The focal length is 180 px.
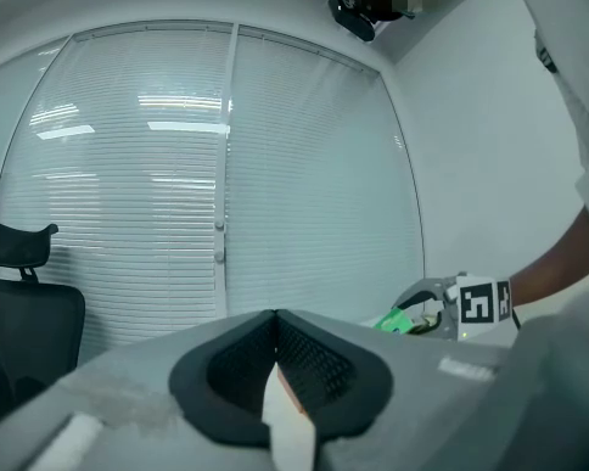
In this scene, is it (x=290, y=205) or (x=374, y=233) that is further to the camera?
(x=374, y=233)

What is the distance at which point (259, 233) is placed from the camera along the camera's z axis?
0.624 m

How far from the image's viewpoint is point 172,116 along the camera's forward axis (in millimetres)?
493

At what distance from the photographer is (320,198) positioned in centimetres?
71.7

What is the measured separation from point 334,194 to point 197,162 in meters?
0.538

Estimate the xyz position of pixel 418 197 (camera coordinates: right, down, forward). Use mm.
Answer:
(703, -195, 950)

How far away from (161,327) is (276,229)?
0.527m

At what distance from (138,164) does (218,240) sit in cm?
38.8

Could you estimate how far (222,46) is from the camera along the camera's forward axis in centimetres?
55.7

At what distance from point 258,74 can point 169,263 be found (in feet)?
2.841

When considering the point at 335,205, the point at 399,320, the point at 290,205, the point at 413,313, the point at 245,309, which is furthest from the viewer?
the point at 413,313

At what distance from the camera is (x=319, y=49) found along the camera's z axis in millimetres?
761

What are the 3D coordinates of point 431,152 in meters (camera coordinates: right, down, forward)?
(0.842, -0.466, 0.932)

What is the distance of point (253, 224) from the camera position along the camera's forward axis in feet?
2.022

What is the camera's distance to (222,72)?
0.561 meters

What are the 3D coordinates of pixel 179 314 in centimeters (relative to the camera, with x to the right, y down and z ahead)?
(-36.6, 27.2, 51.5)

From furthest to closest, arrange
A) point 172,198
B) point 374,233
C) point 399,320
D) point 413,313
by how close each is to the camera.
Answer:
point 413,313, point 374,233, point 172,198, point 399,320

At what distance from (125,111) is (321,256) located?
0.949 meters

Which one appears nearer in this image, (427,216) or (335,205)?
(335,205)

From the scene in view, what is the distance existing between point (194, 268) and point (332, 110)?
908 millimetres

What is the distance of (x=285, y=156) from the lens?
2.182 ft

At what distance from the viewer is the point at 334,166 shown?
0.748m

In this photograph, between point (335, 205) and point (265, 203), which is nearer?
point (265, 203)
